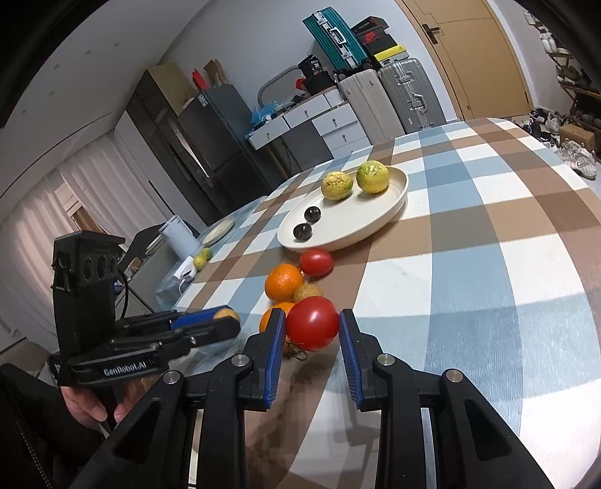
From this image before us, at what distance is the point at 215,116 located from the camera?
6.574ft

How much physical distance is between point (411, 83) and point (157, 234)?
2.582 meters

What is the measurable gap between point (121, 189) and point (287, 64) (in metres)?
3.170

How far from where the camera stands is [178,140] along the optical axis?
8.044 feet

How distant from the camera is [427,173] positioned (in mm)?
316

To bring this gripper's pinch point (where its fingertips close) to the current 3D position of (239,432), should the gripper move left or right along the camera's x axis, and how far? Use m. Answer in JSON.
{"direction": "left", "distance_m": 0.020}

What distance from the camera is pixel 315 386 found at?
15.9 cm

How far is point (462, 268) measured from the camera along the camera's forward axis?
0.545 feet

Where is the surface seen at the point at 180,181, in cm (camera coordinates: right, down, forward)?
(-201.3, -119.6, 297.9)

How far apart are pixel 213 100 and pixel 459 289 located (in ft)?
9.183

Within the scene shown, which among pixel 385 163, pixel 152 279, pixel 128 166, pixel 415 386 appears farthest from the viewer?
pixel 128 166

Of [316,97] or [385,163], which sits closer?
[385,163]

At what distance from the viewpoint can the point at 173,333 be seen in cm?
12.6

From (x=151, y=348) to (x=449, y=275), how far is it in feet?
0.736

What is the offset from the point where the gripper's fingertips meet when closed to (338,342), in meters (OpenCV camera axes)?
(0.021, 0.031, 0.051)

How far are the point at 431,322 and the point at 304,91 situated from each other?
8.816ft

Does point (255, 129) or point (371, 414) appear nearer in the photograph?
point (371, 414)

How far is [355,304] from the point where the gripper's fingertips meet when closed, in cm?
8.5

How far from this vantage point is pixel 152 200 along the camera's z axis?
3221 mm

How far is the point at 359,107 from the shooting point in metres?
1.624

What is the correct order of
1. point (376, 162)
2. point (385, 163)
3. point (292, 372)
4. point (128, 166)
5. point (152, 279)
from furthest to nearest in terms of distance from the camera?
point (128, 166), point (152, 279), point (385, 163), point (376, 162), point (292, 372)

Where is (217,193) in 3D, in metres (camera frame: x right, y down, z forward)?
(-1.283, -0.900, 2.875)

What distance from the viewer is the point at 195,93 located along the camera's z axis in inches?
90.78

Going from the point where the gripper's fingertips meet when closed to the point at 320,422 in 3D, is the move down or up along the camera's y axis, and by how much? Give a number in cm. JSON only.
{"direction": "down", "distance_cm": 7.7}

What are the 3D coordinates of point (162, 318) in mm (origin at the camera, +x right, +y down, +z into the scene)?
(-139, 55, 178)

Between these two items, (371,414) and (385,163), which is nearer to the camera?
(371,414)

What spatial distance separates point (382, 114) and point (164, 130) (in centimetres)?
286.9
